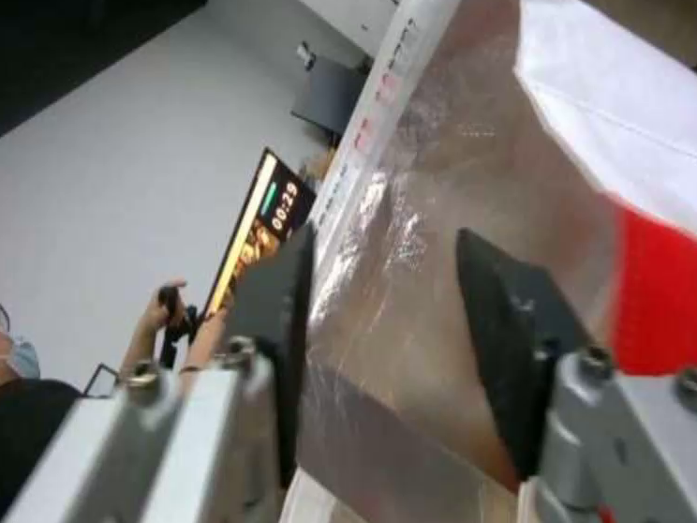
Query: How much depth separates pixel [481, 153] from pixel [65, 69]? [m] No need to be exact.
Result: 3.8 metres
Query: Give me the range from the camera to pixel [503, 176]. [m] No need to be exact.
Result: 0.3 metres
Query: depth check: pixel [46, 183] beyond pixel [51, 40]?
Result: No
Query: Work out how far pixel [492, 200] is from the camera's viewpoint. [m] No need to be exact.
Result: 0.3 metres
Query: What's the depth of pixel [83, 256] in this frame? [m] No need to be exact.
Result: 3.1 metres
